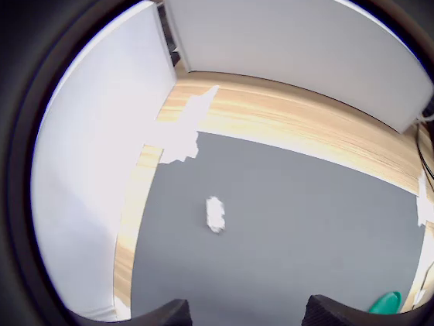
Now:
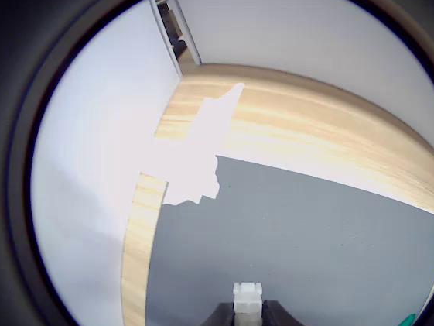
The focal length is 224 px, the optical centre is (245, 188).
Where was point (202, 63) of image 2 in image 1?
[191, 70]
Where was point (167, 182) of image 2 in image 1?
[163, 149]
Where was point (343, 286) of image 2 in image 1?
[292, 226]
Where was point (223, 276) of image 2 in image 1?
[198, 212]
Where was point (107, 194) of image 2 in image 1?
[121, 154]
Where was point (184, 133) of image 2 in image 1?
[177, 118]
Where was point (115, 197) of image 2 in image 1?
[126, 157]
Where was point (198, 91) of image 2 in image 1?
[187, 90]
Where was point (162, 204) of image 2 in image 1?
[158, 163]
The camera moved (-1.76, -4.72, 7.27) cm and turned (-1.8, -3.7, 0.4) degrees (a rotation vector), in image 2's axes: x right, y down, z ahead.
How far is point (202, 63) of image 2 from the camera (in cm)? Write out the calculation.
Same point in image 1: (191, 70)
Lens distortion: too large to triangulate
Depth ~ 19.5 cm
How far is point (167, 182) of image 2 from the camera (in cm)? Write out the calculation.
Same point in image 1: (163, 149)
Lens distortion: too large to triangulate
Depth ~ 17.0 cm
